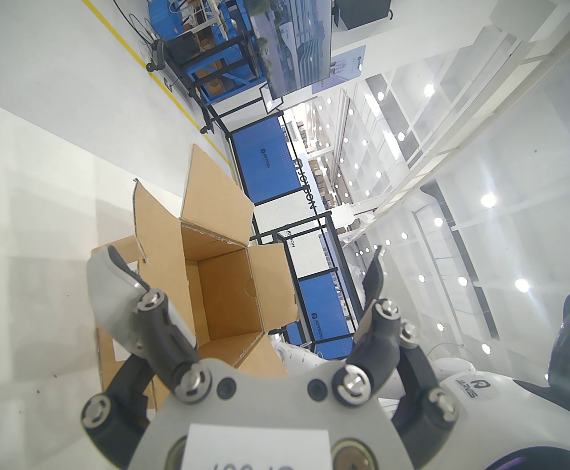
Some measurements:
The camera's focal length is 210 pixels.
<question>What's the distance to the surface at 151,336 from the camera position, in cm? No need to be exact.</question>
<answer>Roughly 7 cm.</answer>
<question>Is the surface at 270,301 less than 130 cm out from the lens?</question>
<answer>Yes.</answer>
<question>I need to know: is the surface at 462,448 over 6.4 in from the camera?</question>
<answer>Yes.</answer>
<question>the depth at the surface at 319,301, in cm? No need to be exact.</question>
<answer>Roughly 330 cm.</answer>
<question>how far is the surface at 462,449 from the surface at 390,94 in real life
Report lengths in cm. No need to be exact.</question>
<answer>Roughly 575 cm.</answer>
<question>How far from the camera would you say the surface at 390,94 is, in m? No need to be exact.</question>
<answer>Roughly 4.36 m.</answer>
